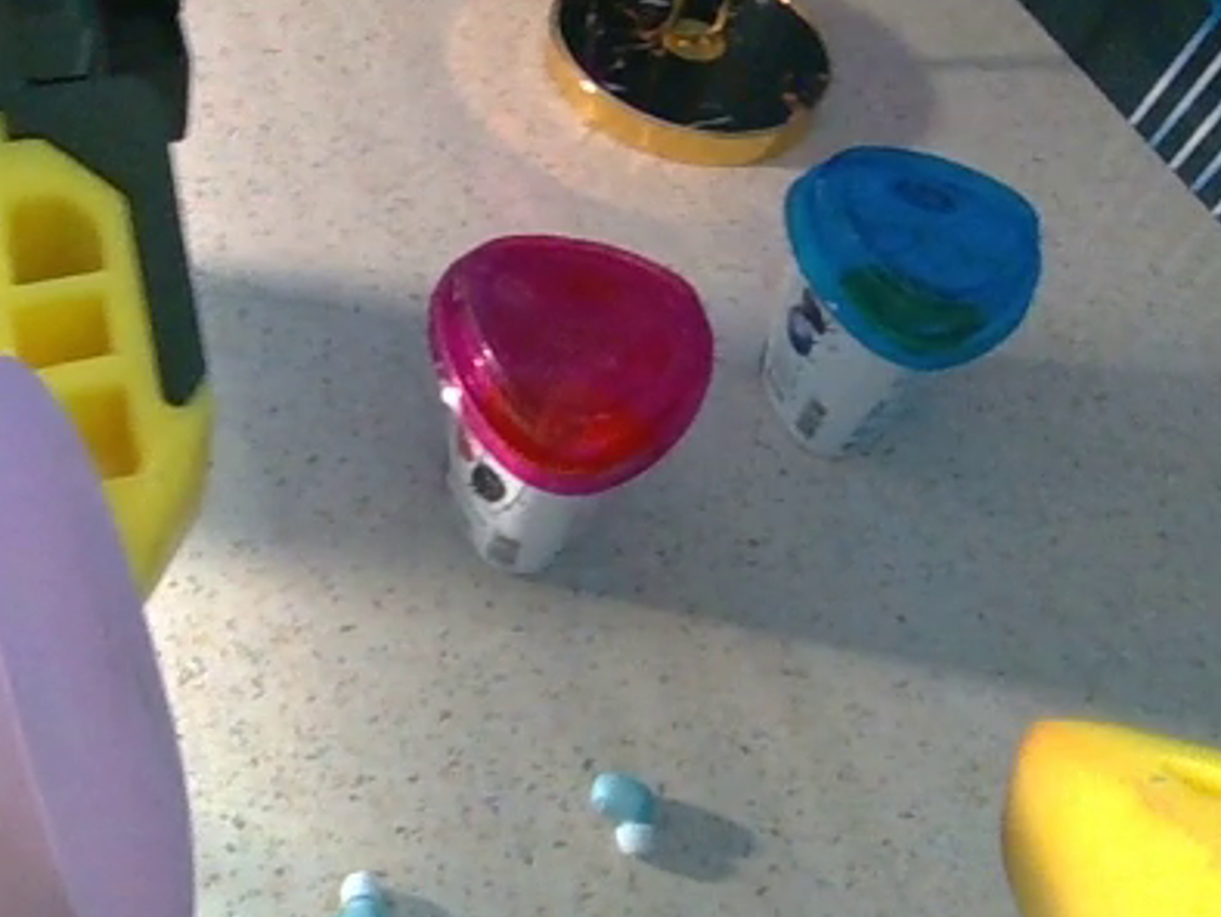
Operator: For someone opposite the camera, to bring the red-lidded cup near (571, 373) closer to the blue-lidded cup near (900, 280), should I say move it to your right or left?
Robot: left
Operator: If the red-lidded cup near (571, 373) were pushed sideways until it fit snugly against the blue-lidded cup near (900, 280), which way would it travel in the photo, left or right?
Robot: right
